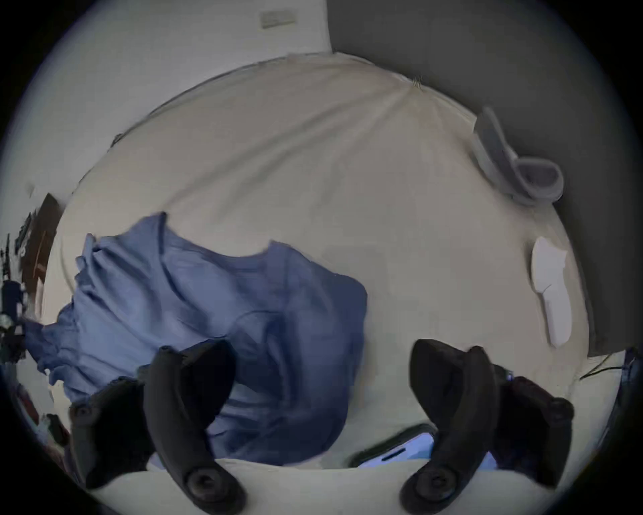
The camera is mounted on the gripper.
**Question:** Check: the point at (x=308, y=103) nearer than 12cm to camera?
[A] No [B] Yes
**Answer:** A

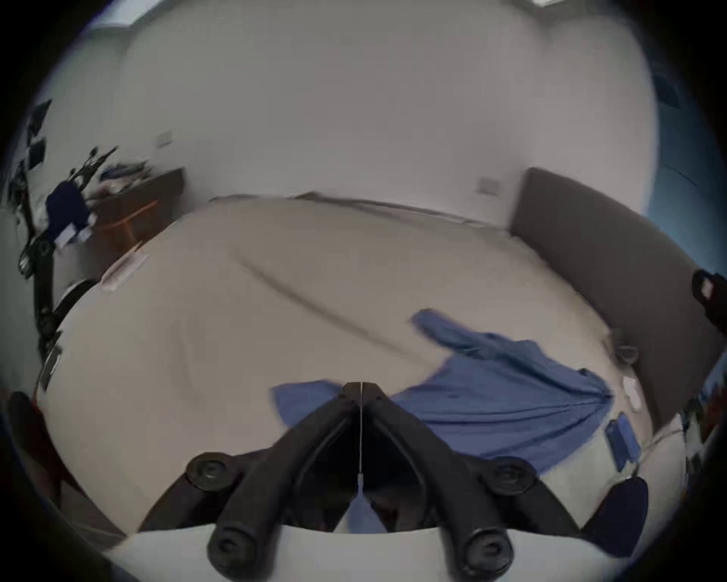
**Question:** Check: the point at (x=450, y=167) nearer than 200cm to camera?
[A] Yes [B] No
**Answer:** A

